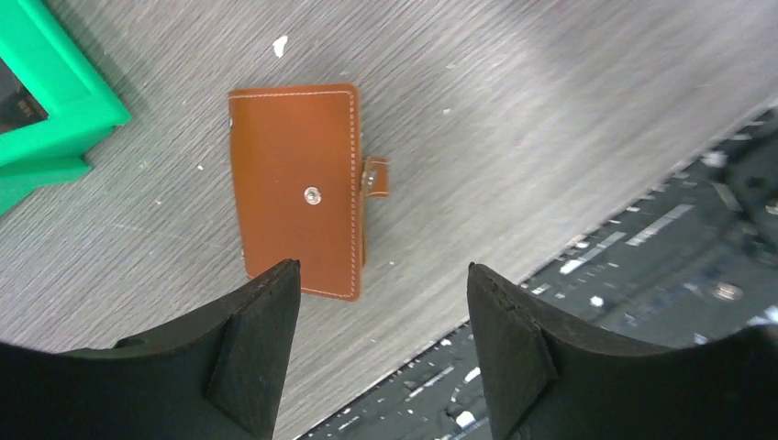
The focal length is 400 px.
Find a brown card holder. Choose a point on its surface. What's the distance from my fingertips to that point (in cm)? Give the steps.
Where the fingertips would meet: pixel (382, 270), depth: about 14.9 cm
Brown card holder: pixel (304, 179), depth: about 19.2 cm
Ahead = object depth - fingertip depth = 19.2 - 14.9 = 4.3 cm
Right of the fingertips: about -3.9 cm
Down from the fingertips: about -3.9 cm
Total distance = sqrt(ahead^2 + right^2 + down^2) = sqrt(4.3^2 + (-3.9)^2 + (-3.9)^2) = 7.0 cm
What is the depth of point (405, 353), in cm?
25.2
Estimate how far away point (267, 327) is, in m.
0.109
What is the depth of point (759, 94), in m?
0.209
